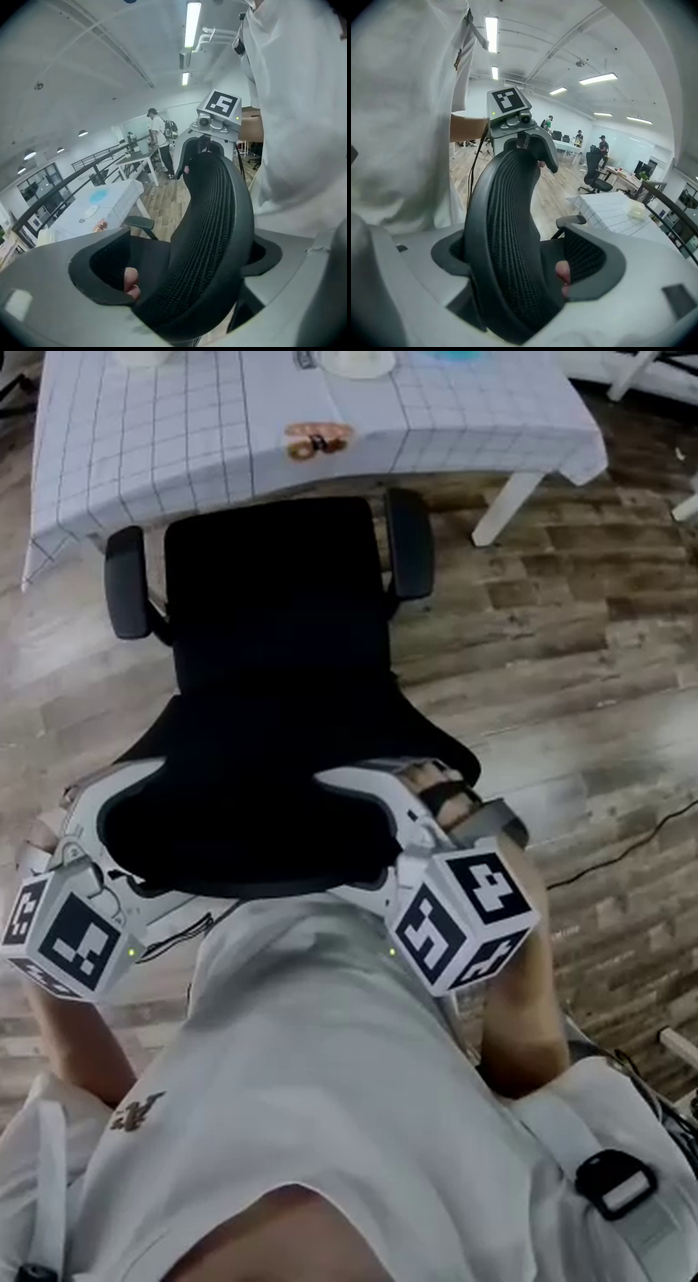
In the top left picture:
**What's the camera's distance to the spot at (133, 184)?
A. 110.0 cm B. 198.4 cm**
A.

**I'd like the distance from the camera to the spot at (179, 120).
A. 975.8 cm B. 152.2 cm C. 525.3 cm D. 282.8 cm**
C.

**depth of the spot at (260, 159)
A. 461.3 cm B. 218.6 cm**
B.

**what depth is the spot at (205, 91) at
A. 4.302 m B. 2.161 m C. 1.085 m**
A.

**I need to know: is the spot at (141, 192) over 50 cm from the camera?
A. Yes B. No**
A.

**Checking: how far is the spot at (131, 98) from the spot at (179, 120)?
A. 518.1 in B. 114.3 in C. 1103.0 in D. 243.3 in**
B.

